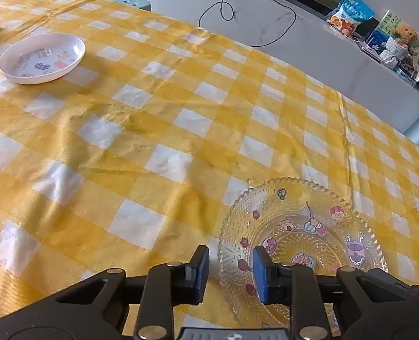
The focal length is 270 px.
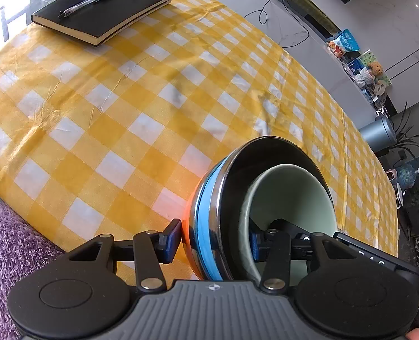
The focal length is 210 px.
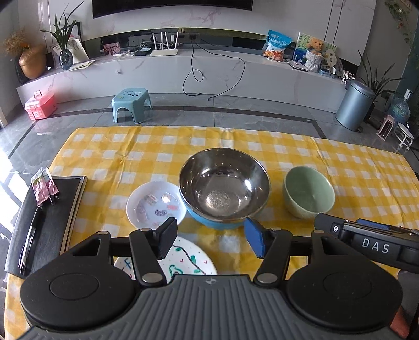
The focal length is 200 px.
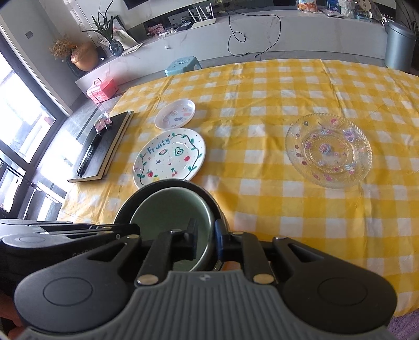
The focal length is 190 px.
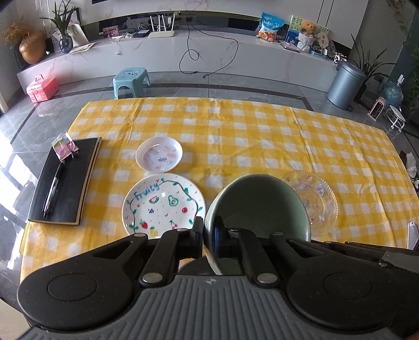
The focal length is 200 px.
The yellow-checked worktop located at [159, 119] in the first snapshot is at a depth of 23.1cm.
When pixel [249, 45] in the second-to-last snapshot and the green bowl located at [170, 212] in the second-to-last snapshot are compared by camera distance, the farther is pixel [249, 45] in the second-to-last snapshot.
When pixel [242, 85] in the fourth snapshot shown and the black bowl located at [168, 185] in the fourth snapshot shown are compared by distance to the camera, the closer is the black bowl located at [168, 185] in the fourth snapshot shown.
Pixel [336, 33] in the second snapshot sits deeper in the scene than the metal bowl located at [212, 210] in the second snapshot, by 106.9cm.
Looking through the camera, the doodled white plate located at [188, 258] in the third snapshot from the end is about 25.0cm away.
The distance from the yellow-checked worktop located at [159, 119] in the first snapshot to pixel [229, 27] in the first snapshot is 125.7cm.
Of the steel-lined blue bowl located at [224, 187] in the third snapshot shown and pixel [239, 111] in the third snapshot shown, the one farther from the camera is pixel [239, 111] in the third snapshot shown.
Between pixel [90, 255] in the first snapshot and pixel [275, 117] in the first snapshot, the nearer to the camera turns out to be pixel [90, 255] in the first snapshot.
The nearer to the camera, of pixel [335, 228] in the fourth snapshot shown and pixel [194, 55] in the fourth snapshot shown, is pixel [335, 228] in the fourth snapshot shown.
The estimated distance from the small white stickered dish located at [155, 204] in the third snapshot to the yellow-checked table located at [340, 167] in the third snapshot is 42.5cm.
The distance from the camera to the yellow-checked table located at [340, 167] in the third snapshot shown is 40.2cm.
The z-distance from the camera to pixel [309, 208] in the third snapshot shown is 31.4cm.
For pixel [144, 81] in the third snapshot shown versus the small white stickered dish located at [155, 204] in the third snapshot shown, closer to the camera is the small white stickered dish located at [155, 204] in the third snapshot shown.
